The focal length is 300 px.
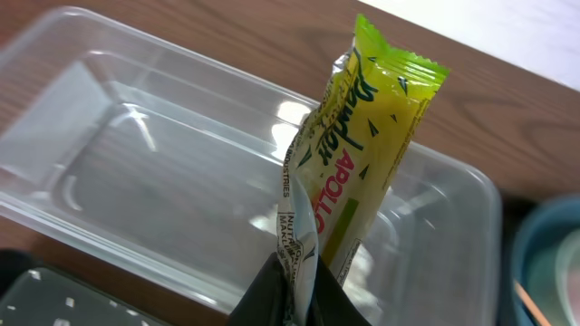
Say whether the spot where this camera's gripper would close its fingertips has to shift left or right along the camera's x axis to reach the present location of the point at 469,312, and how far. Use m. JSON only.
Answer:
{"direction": "right", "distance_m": 0.102}

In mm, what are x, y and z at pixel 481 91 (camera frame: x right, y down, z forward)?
(238, -91, 366)

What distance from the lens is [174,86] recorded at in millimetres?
257

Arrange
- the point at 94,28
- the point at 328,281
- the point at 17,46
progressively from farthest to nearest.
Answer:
the point at 94,28 > the point at 17,46 > the point at 328,281

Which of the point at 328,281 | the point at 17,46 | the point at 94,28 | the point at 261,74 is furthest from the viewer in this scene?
the point at 261,74

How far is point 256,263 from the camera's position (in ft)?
0.803

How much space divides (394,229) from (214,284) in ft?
0.536

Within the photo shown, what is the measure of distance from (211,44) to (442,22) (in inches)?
11.42

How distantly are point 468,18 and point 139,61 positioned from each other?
0.374 meters

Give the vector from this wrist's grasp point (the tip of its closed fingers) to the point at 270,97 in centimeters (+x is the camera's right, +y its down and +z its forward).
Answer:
(-1.6, -8.6, 13.5)

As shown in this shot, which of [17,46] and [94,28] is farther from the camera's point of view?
[94,28]

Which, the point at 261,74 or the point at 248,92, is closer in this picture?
the point at 248,92

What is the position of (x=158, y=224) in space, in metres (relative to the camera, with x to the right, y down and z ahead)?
(-0.113, 0.051, 0.246)

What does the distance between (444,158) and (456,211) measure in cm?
4.0

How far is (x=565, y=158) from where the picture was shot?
34.1 cm

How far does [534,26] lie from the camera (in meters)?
0.341

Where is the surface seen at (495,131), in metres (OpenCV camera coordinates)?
(0.239, -0.038, 0.344)

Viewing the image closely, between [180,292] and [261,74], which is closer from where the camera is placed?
[180,292]

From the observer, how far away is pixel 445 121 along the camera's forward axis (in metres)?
0.339

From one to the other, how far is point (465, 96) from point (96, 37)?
0.387 metres

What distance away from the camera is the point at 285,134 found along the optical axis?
280 millimetres

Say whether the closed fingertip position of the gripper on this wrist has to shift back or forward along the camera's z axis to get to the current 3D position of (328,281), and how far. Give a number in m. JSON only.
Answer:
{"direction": "back", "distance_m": 0.025}

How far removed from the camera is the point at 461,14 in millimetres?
356

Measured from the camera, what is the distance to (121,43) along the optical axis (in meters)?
0.219

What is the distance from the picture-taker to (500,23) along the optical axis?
1.148 ft

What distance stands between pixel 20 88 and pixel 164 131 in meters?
0.142

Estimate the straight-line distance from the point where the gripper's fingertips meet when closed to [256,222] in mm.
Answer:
166
